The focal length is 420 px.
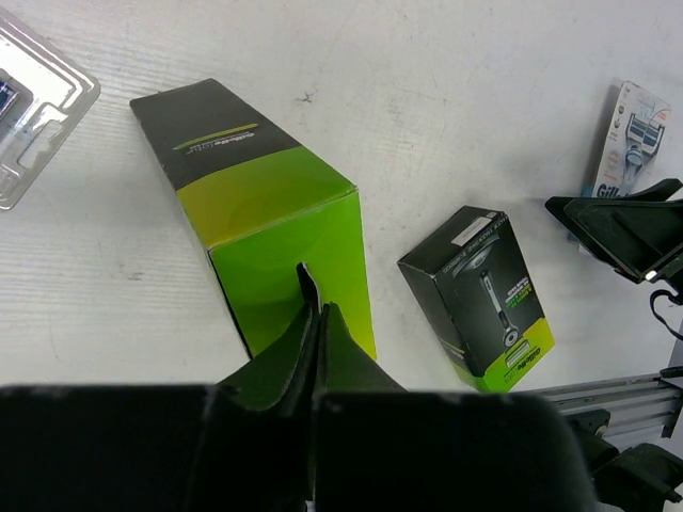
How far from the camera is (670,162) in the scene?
569mm

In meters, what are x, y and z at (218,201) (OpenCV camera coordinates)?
(-0.041, -0.020, 0.141)

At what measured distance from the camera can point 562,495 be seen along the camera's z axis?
0.029 metres

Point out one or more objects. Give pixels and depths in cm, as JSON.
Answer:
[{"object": "black box", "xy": [267, 203], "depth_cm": 13.6}]

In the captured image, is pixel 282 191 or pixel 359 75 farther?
pixel 359 75

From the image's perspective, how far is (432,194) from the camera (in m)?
0.406

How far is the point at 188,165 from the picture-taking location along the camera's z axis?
0.167 m

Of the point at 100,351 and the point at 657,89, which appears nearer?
the point at 100,351

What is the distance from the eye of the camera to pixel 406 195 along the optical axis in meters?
0.393

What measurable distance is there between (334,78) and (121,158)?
17.3 centimetres

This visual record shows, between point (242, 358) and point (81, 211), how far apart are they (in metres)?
0.167

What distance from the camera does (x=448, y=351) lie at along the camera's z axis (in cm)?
44.5

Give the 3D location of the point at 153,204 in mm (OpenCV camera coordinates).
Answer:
(-134, -41, 301)

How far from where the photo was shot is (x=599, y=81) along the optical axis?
0.473m

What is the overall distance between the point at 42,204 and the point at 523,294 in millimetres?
411

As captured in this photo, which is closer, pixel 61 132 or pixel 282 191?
pixel 282 191

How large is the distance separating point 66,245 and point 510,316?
1.261 feet

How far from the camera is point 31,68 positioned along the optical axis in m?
0.252
